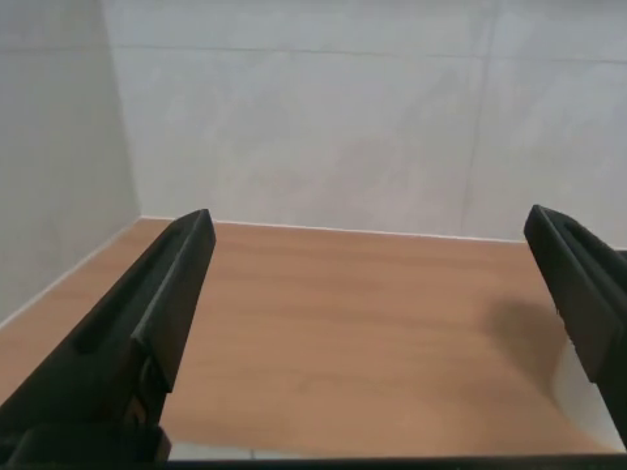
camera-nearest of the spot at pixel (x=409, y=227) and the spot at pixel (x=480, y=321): spot at pixel (x=480, y=321)
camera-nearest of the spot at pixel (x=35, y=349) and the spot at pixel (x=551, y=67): spot at pixel (x=35, y=349)
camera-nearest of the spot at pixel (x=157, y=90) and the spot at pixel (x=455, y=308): spot at pixel (x=455, y=308)
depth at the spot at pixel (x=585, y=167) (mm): 868
